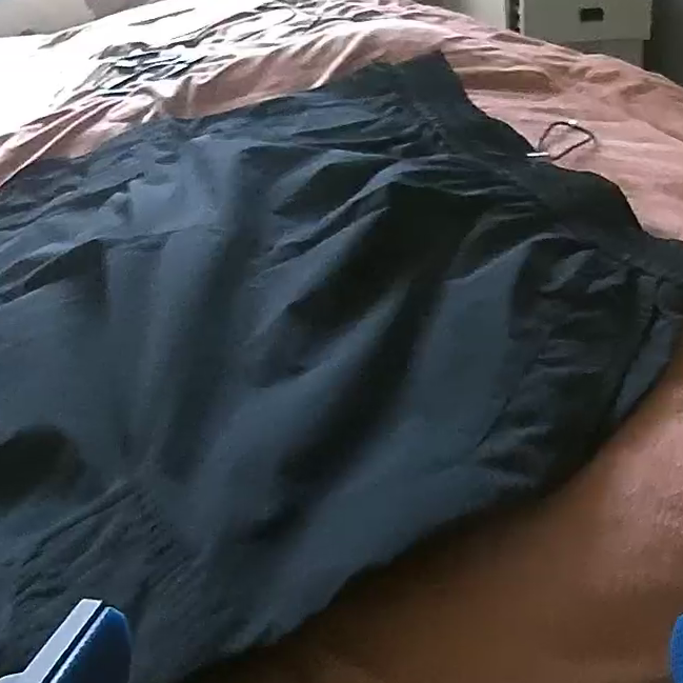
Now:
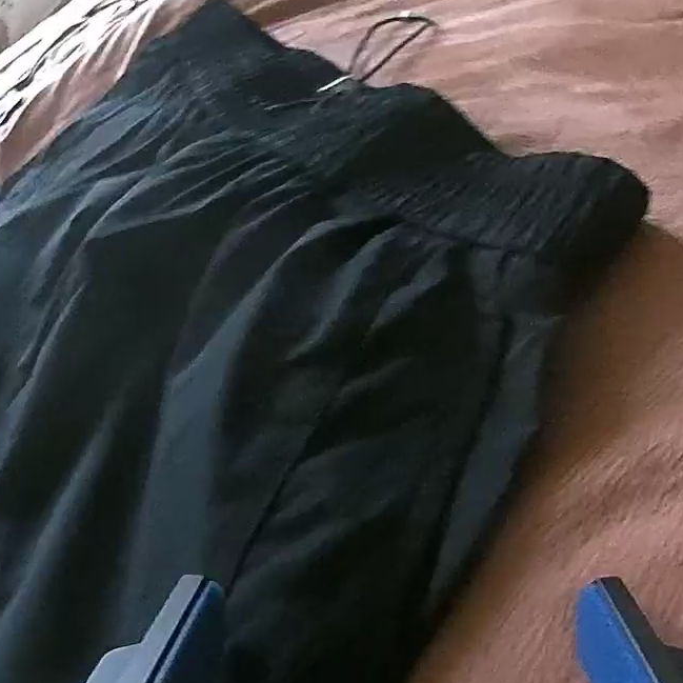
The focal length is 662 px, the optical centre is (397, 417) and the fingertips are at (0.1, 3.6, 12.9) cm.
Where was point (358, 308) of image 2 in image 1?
[578, 281]
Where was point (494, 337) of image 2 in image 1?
[647, 316]
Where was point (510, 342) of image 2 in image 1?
[656, 320]
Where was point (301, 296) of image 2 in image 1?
[545, 264]
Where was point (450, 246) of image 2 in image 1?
[628, 268]
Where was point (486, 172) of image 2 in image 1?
[644, 239]
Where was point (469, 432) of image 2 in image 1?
[633, 352]
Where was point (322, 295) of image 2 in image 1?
[557, 267]
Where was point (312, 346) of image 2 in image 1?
[553, 289]
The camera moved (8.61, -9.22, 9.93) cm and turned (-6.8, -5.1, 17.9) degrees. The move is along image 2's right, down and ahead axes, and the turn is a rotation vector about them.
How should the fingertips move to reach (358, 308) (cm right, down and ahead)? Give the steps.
Same point in image 1: (578, 281)
Lens distortion: small
With the camera's turn undone = (578, 281) rotated by (6.8, 5.1, -17.9) degrees = (583, 130)
Parallax in x = 583 − 358 = 225 px
Pixels from centre = 583 − 397 = 186 px
Depth = (focal length × move right − pixels from centre × move ahead) ÷ parallax = (662 × 8.61 − 186 × 9.93) ÷ 225 = (5699.82 − 1846.98) ÷ 225 = 3852.84 ÷ 225 = 17.1 cm
Right of the camera = (x − centre x) × depth ÷ focal length = (358 − 397) × 17.1 ÷ 662 = -1.0 cm
Down from the camera = (y − centre y) × depth ÷ focal length = (308 − 417) × 17.1 ÷ 662 = -2.8 cm
From the fingertips = (right, down, depth) − fingertips = (-1.0, -2.8, 17.1) − (0.1, 3.6, 12.9) = (-1.1, -6.4, 4.2) cm
Would the fingertips close on that exact spot? no
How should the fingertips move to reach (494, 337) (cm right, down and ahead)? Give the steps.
Same point in image 1: (647, 316)
Lens distortion: too large to triangulate
Depth by eye ≈ 15.9 cm
Right of the camera = (x − centre x) × depth ÷ focal length = (494 − 397) × 15.9 ÷ 662 = 2.3 cm
Down from the camera = (y − centre y) × depth ÷ focal length = (337 − 417) × 15.9 ÷ 662 = -1.9 cm
From the fingertips = (right, down, depth) − fingertips = (2.3, -1.9, 15.9) − (0.1, 3.6, 12.9) = (2.2, -5.5, 3.0) cm
Would the fingertips close on that exact spot? no
